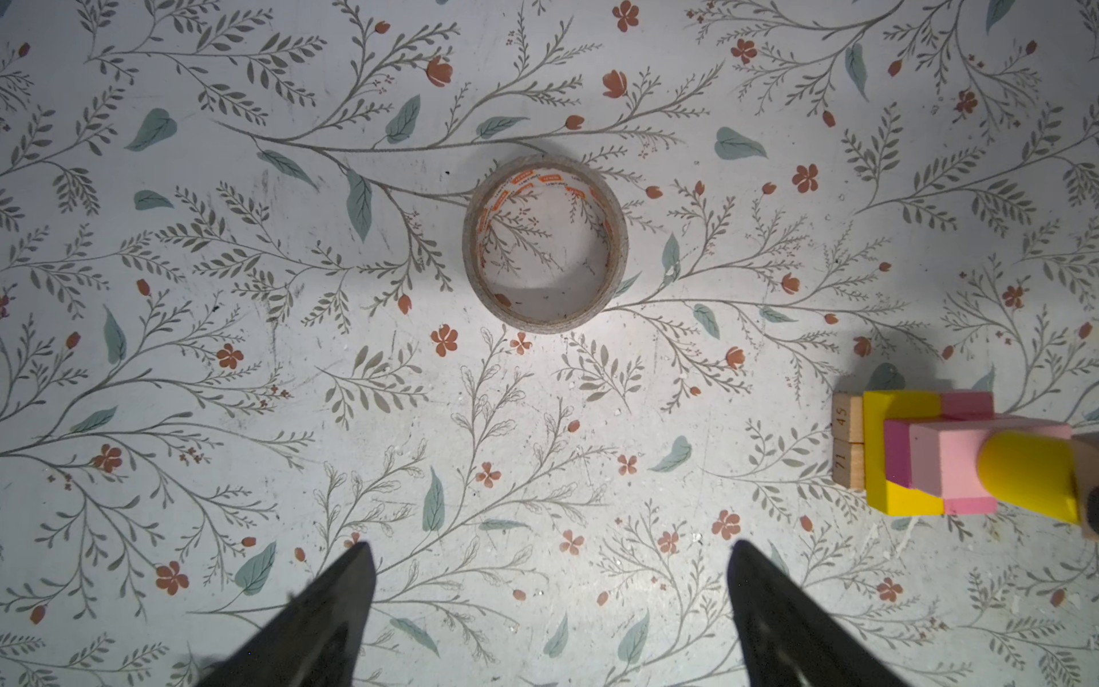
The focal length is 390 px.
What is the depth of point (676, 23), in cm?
23.4
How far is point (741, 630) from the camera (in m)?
0.088
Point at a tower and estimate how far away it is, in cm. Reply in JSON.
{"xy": [951, 459], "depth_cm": 17.3}
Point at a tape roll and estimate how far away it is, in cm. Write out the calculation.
Location: (485, 239)
Edge pixels: (462, 244), (628, 244)
Size in the image = 628 - 462 = 166 px
Actual size ≈ 8.9 cm
Distance = focal length × actual size / size in the image = 390 × 8.9 / 166 = 20.9 cm
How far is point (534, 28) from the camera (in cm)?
23.3
